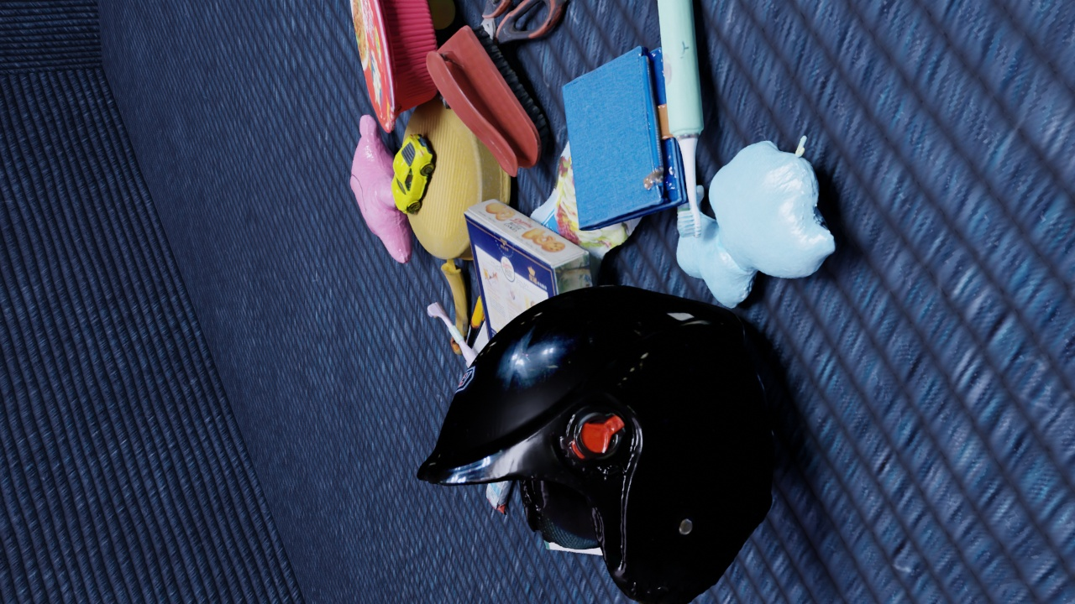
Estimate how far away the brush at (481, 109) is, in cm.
75.7
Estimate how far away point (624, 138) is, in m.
0.620
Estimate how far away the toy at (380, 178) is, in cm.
105.6
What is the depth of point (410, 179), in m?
0.896
